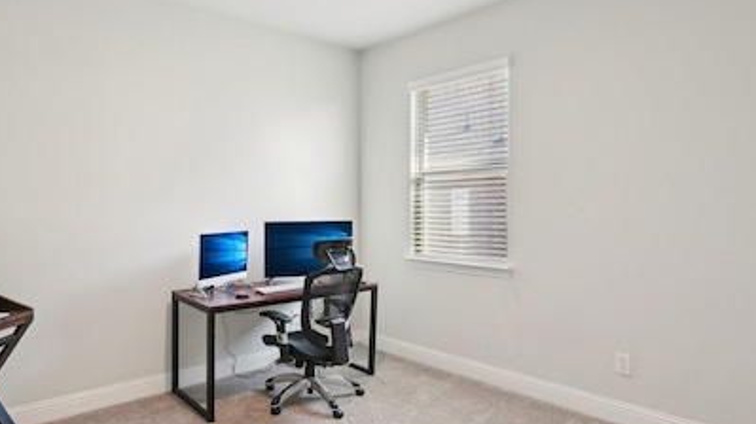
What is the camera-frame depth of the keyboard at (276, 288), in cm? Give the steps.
Edge pixels: (255, 291), (303, 284)
Real size parallel to the image plane: about 33.6 cm
Size in the image = sqrt((303 - 255)^2 + (291 - 284)^2) = 49 px
Focal length: about 500 px
Distance from the camera = focal length * real size / size in the image = 500 * 33.6 / 49 = 342.9 cm
